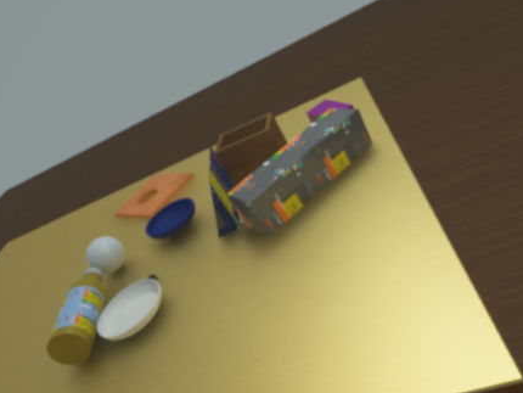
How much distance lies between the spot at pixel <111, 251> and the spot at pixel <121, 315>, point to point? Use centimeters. roughly 14 cm
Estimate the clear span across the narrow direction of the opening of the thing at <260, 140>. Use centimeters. roughly 6 cm
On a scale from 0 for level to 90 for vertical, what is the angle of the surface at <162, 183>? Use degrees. roughly 1 degree
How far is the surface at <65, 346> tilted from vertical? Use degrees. roughly 0 degrees
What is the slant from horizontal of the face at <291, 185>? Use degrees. roughly 90 degrees
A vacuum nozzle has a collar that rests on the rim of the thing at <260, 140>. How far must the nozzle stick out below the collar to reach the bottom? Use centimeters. roughly 7 cm
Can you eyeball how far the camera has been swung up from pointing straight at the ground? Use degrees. roughly 63 degrees
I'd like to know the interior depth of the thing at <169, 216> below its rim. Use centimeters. roughly 2 cm
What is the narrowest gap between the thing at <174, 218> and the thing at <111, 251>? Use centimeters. roughly 5 cm
